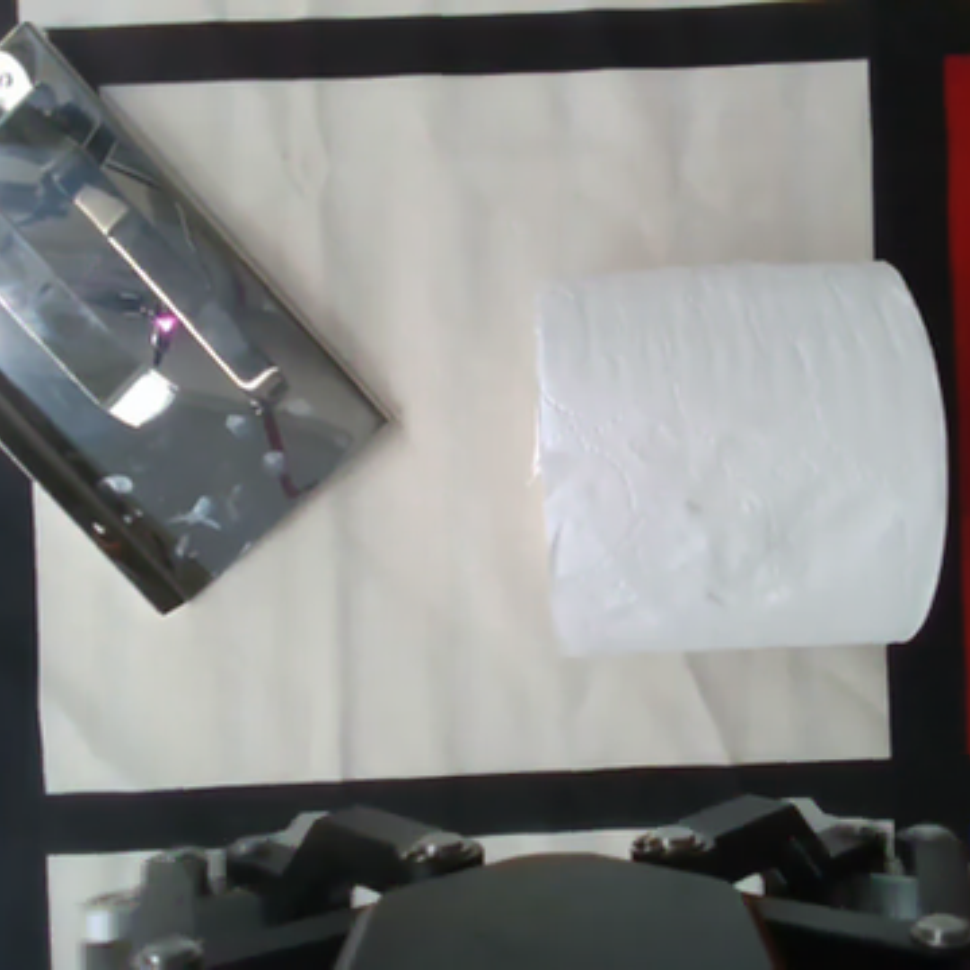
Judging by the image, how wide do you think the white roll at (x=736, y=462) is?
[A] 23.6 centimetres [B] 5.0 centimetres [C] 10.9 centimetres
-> C
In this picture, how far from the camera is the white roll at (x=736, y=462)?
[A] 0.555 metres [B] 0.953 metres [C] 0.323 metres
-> C
